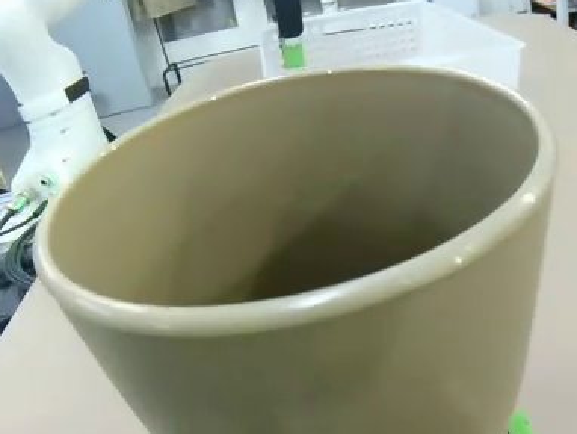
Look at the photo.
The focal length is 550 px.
camera range to pixel 458,194 - 11.1 cm
camera range to pixel 68,356 - 30.8 cm
camera range to pixel 237,112 - 11.6 cm
camera range to pixel 249,21 - 380.7 cm
camera range to pixel 174,74 - 399.7 cm
camera range to pixel 470,189 - 10.8 cm
